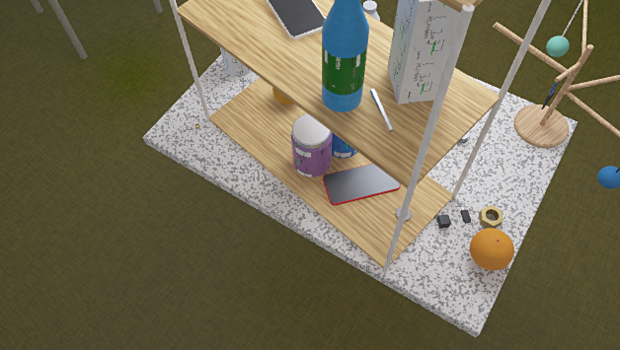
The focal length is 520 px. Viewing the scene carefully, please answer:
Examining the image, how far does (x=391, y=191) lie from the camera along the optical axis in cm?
104.6

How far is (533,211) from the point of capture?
1.034m

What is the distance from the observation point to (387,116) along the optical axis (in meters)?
0.752

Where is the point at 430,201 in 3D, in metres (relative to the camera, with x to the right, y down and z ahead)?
(0.238, 0.052, 1.037)

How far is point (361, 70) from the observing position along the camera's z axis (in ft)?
2.298

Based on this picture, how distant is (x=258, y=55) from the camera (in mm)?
821

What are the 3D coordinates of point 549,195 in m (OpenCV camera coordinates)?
(0.798, 0.068, 1.767)

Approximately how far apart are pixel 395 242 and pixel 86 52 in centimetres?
177.7

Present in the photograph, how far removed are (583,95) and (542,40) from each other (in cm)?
29.2

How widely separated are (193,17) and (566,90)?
0.710 meters

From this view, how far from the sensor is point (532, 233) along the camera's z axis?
5.582 ft

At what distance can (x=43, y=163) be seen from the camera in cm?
186.2

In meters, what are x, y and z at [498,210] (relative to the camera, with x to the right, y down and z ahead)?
(0.360, 0.068, 1.013)

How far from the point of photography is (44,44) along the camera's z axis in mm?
2155

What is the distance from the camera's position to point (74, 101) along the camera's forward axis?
200.2 centimetres

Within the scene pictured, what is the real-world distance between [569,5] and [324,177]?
1.725 meters
